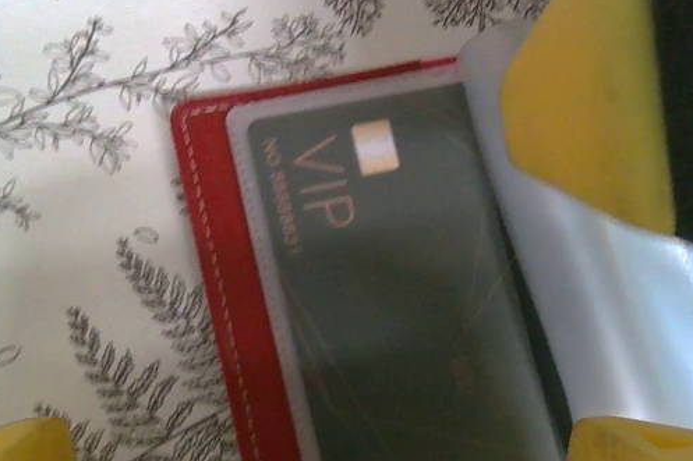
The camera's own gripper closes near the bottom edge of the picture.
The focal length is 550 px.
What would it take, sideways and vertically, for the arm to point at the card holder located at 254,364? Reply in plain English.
The end effector points straight at the card holder located at 254,364 after shifting 18 mm left and 0 mm up.

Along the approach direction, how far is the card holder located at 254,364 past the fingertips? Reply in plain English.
In the pointing direction, the distance still to close between the jaws and the card holder located at 254,364 is 20 mm.

